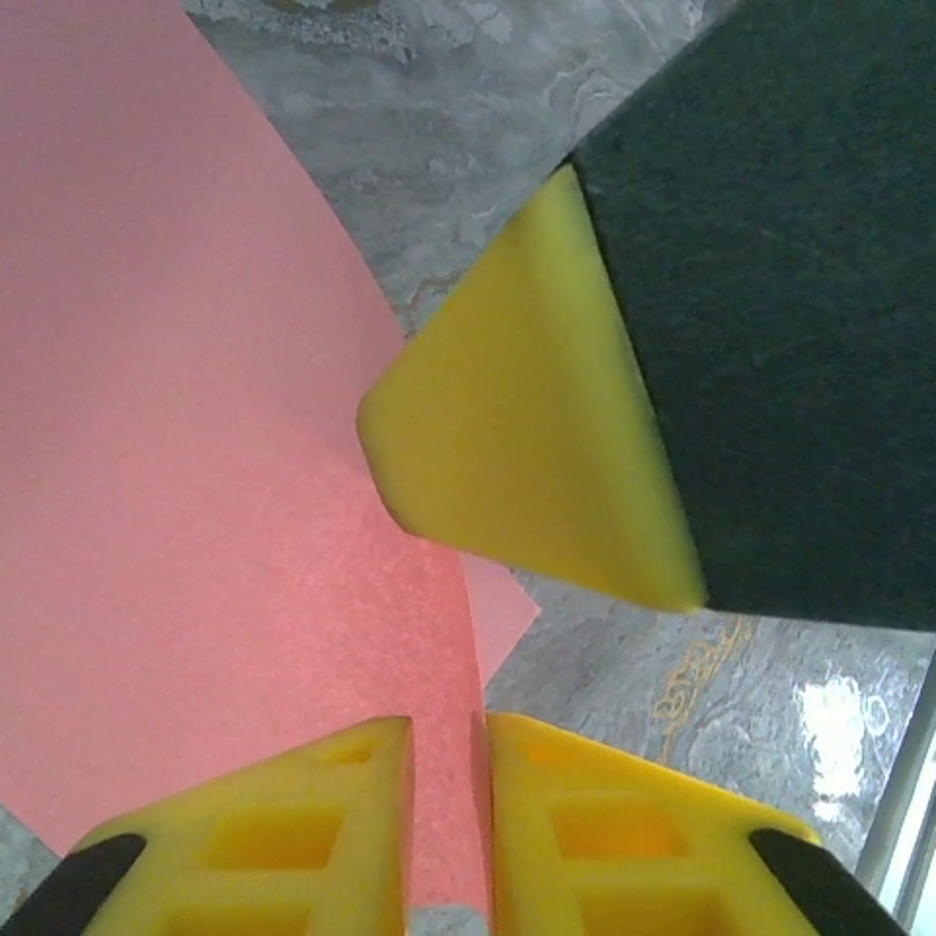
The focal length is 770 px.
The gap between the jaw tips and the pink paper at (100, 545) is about 7 cm.
